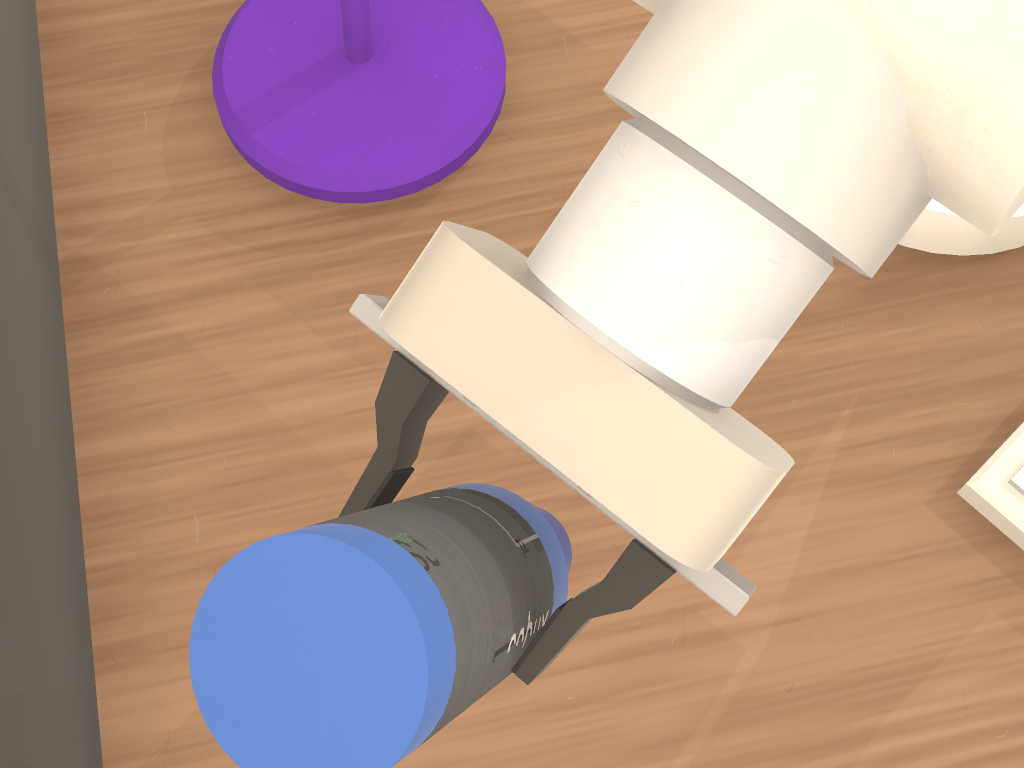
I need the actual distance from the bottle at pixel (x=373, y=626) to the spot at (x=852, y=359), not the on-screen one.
27.4 cm
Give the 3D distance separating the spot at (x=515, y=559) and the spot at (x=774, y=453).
6.6 cm
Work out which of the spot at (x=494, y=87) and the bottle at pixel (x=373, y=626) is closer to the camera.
The bottle at pixel (x=373, y=626)
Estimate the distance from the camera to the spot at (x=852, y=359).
45.9 cm
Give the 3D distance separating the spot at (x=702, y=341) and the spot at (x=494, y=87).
25.0 cm
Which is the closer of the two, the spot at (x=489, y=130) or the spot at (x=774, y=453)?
The spot at (x=774, y=453)
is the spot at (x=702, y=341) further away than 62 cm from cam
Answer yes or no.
No
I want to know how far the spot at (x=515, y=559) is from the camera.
29.6 cm
